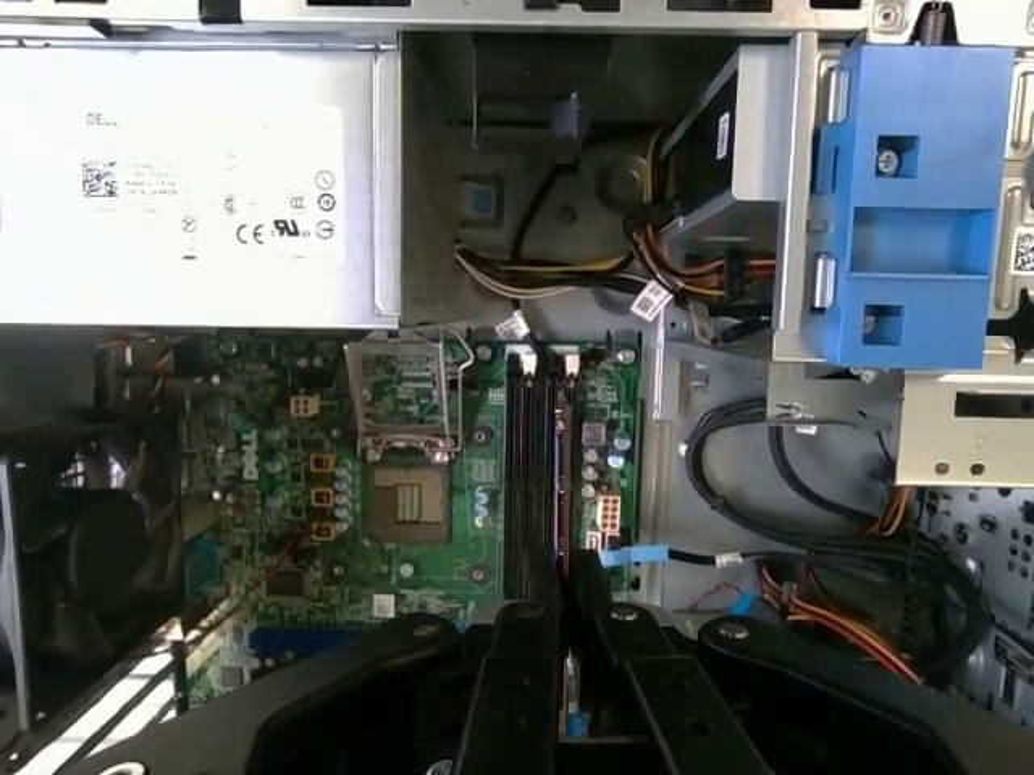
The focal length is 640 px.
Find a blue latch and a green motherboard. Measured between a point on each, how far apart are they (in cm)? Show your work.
Blue latch: pixel (905, 194), depth ≈ 16.3 cm
Green motherboard: pixel (260, 438), depth ≈ 33.1 cm
Offset across the image ≈ 24.5 cm
Depth offset = 33.1 − 16.3 = 16.8 cm
Total distance = √(offset across the image² + depth offset²) = √(24.5² + 16.8²) = 29.7 cm
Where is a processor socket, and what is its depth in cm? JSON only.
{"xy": [406, 502], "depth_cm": 33.3}
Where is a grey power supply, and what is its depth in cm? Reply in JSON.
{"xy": [196, 180], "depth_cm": 17.7}
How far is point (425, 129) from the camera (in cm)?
21.9
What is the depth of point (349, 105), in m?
0.174
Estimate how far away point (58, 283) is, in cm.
18.2
